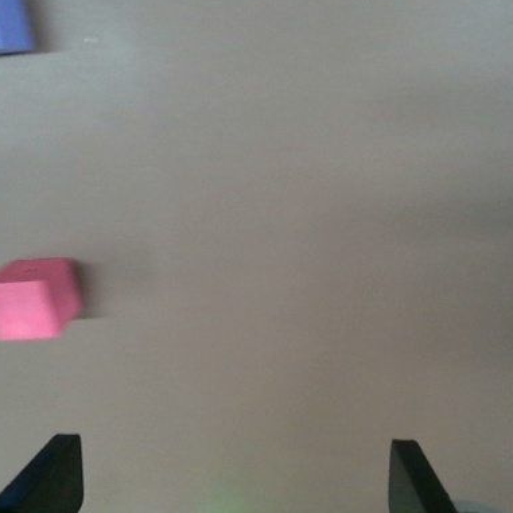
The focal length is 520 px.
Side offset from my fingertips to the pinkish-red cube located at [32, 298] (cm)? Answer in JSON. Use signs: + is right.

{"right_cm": -20.7}

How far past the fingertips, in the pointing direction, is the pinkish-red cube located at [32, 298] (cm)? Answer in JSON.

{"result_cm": 31.4}

